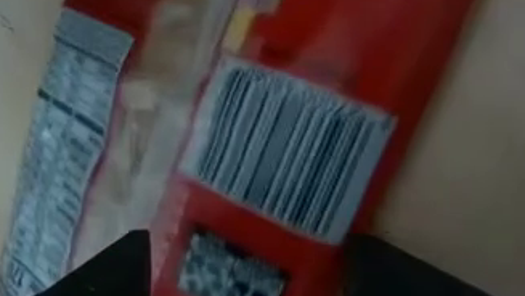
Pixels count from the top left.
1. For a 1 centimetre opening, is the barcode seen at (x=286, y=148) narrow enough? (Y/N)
N
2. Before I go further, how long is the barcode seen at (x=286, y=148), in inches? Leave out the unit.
1.6
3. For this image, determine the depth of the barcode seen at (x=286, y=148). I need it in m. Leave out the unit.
0.109
